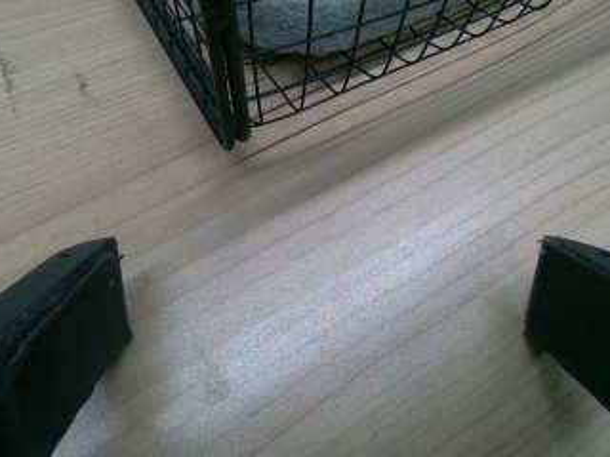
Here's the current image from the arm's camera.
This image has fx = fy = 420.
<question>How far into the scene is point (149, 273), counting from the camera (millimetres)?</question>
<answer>102 millimeters</answer>
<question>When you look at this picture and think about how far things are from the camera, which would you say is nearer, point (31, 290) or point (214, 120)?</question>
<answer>point (31, 290)</answer>
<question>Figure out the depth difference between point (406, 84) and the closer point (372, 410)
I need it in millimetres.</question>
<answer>44 millimeters</answer>
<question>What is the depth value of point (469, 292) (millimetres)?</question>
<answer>104 millimeters</answer>
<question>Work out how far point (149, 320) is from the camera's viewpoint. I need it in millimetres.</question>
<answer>97 millimeters</answer>
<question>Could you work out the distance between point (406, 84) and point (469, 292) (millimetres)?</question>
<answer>70 millimeters</answer>
